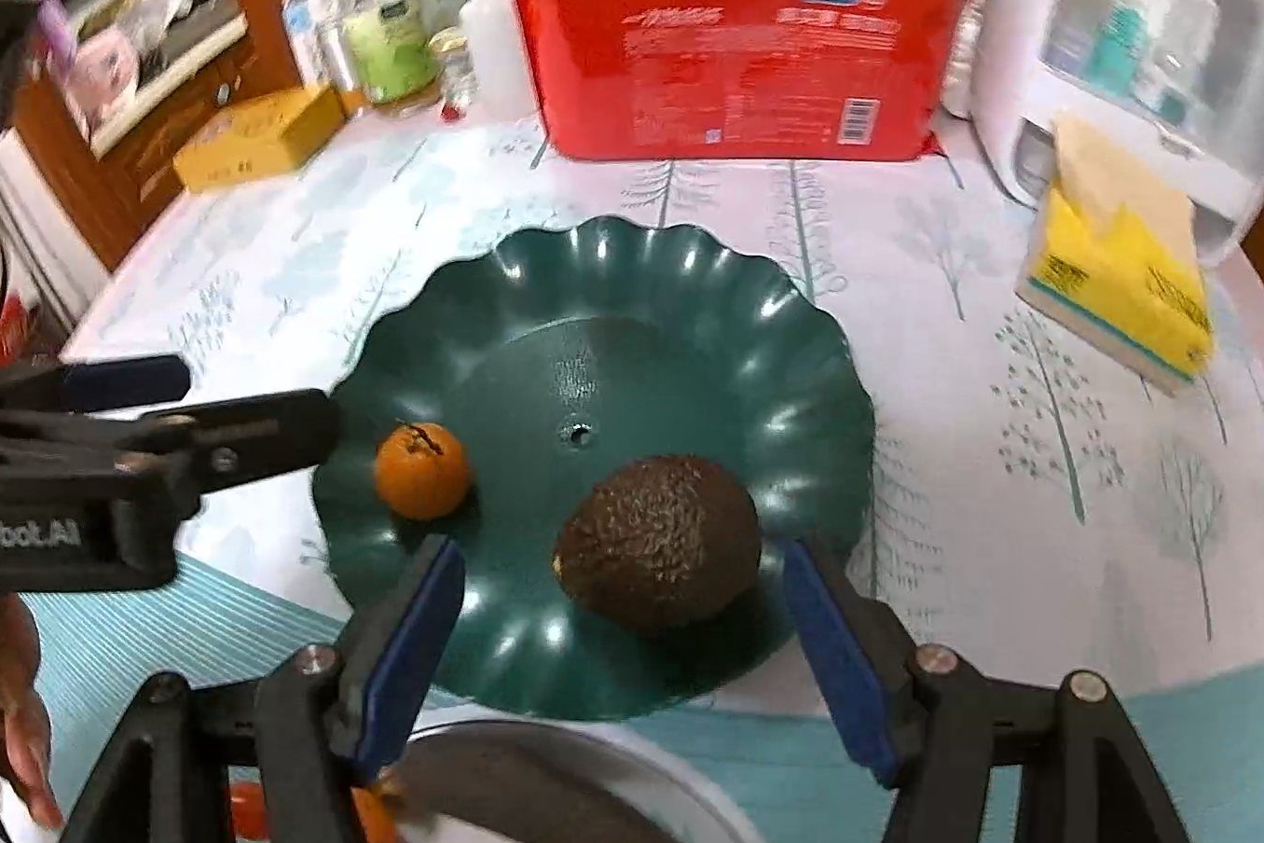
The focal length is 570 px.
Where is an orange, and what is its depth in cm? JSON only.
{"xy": [421, 474], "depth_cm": 21.3}
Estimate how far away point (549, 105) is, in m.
0.347
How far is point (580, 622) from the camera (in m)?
0.202
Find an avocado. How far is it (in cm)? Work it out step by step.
Position in the image: (659, 549)
Edge pixels: (634, 462), (677, 626)
Size in the image = √((677 − 634)² + (626 − 462)²) = 170 px
Actual size ≈ 5.4 cm
Distance from the camera = focal length × actual size / size in the image = 570 × 5.4 / 170 = 18.1 cm
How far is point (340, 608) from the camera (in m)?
0.216
